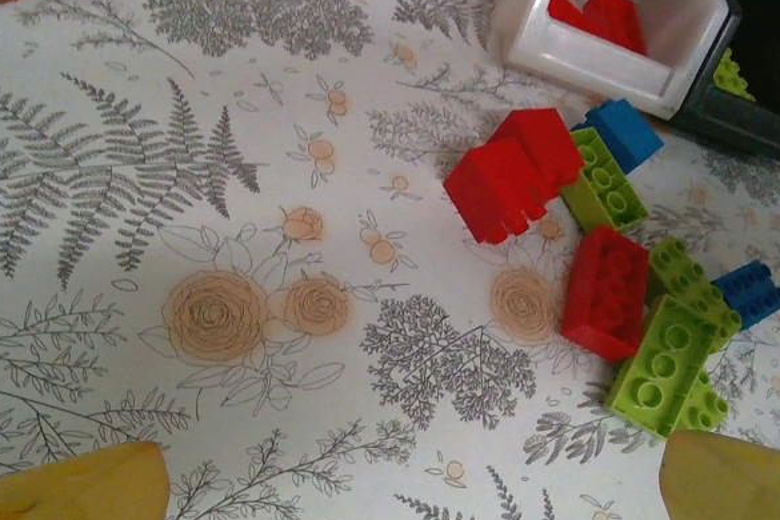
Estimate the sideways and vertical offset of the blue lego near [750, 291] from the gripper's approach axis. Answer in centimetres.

In the gripper's frame, pointing the fingers straight at the blue lego near [750, 291] calls for a shift of 20.1 cm right and 7.0 cm down.

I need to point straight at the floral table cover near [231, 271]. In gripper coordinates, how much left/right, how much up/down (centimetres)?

Move the gripper 7.4 cm left and 2.3 cm down.

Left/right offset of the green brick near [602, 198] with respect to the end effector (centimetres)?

Just about 11.0 cm right.

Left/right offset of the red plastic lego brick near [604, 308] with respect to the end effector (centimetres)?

Just about 9.6 cm right.

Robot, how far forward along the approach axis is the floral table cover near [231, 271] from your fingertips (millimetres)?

I'd say 127 mm.

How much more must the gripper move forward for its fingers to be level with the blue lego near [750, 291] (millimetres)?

Estimated 199 mm.

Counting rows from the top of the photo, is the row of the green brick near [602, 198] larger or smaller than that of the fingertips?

The row number is smaller for the green brick near [602, 198].

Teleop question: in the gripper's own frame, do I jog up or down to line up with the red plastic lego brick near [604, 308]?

It's down in the gripper's frame.

